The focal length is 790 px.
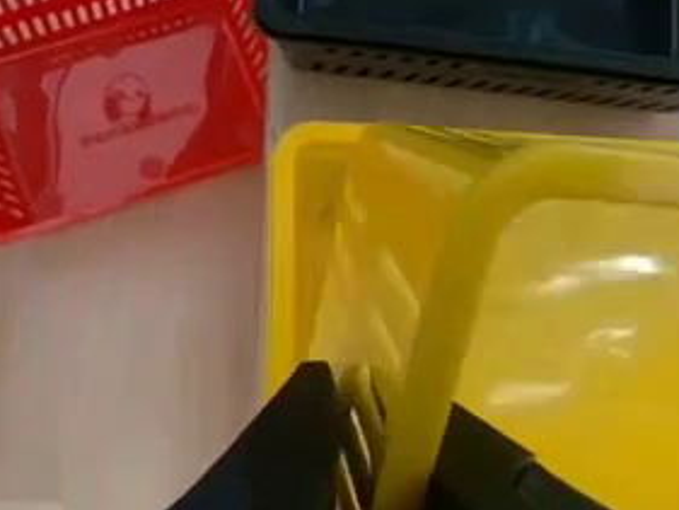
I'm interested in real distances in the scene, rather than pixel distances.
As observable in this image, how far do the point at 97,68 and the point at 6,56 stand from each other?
0.143 feet

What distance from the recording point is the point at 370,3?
24.4 cm

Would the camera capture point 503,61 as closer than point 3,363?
Yes

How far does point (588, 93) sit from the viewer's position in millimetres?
229

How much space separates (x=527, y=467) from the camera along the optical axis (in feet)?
0.247

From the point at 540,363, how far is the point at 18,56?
1.023 feet

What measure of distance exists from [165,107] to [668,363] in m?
0.283

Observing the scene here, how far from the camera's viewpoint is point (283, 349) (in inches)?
6.68

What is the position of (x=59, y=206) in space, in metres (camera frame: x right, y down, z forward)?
(-0.133, -0.023, 0.365)

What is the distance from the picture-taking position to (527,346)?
0.513ft

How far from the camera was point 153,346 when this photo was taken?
36.5 centimetres

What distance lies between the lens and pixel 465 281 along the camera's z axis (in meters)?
0.070

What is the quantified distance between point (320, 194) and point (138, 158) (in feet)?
0.740

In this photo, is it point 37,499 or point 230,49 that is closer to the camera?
point 37,499

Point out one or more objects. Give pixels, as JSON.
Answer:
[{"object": "yellow basket", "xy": [315, 276]}]

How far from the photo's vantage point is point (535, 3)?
25.5 centimetres

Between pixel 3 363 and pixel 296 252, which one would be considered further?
pixel 3 363

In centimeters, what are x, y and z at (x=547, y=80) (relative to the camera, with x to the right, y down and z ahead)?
(5.5, -4.7, 21.5)
